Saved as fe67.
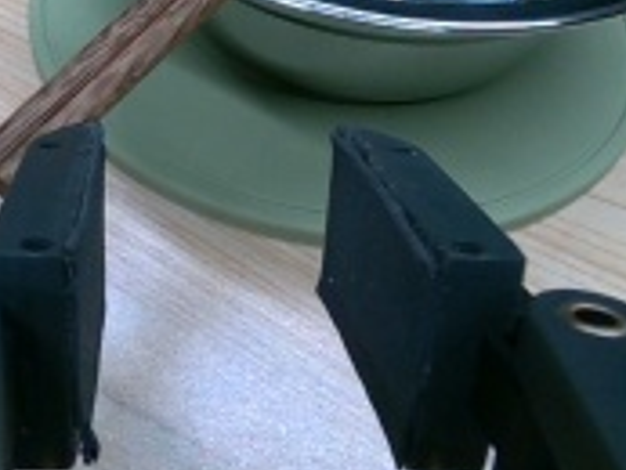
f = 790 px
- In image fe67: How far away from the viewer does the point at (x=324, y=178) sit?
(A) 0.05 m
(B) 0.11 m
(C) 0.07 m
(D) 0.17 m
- D
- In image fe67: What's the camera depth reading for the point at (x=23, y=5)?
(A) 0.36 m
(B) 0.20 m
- B
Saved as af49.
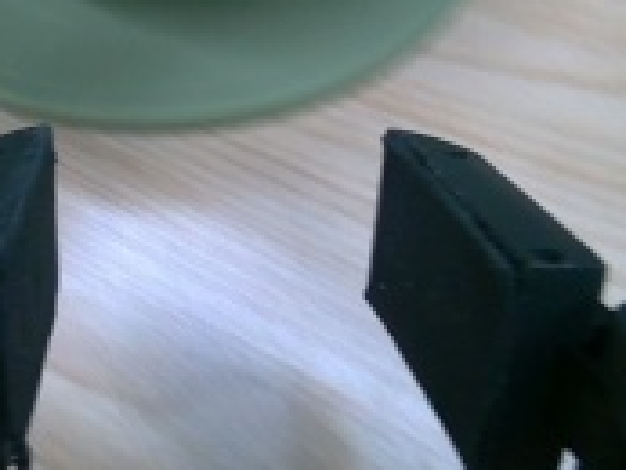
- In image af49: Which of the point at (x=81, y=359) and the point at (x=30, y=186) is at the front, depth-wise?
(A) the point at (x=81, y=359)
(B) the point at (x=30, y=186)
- B
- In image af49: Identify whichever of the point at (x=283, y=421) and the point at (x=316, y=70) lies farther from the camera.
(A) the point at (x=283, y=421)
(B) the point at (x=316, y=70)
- B
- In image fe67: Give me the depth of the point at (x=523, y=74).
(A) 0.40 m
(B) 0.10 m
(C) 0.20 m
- C
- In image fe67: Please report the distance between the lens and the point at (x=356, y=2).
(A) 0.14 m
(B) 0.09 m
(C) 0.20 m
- A
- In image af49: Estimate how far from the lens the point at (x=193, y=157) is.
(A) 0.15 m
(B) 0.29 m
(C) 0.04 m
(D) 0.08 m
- A
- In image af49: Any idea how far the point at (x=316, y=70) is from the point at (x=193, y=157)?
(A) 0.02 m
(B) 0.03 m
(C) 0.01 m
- B
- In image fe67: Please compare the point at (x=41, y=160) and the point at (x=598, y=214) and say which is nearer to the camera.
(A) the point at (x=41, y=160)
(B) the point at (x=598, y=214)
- A
